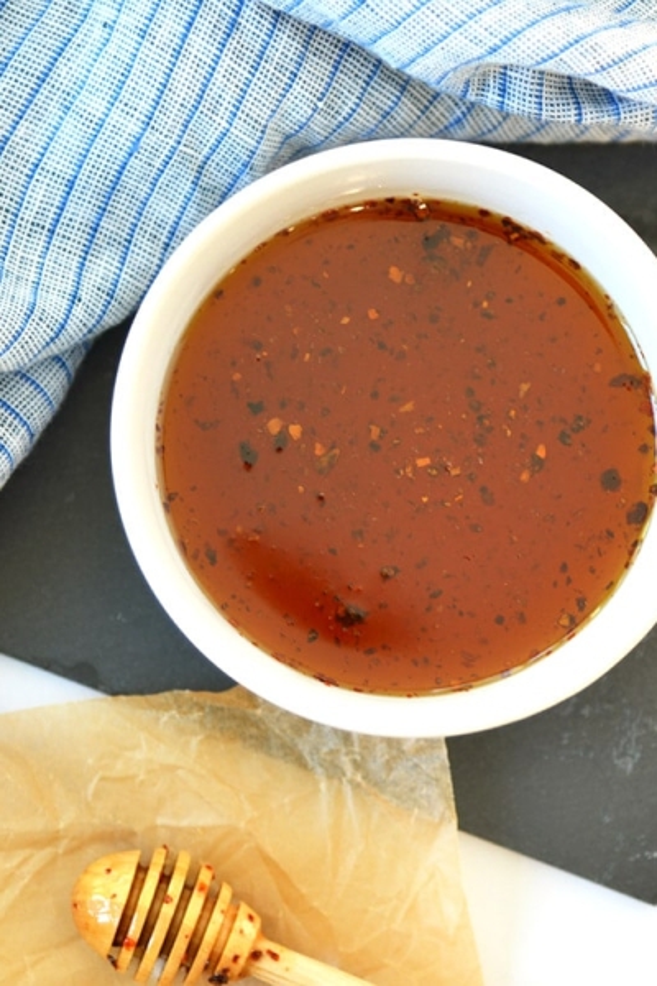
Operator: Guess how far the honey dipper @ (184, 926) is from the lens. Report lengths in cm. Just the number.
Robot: 37.2
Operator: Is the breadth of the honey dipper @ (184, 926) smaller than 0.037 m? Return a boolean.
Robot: true
